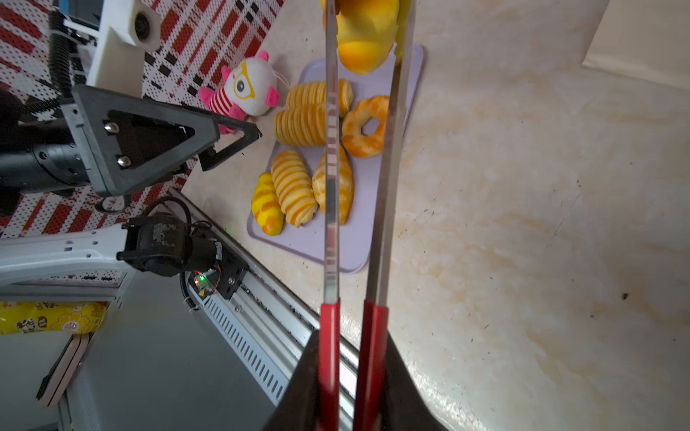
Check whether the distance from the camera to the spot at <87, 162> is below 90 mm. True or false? false
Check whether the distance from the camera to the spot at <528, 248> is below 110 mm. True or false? false
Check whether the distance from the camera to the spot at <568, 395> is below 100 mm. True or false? false
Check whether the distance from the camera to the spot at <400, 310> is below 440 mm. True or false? true
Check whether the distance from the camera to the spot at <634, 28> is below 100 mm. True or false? false
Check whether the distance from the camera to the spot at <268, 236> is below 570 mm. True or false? true
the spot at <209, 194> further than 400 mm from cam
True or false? true
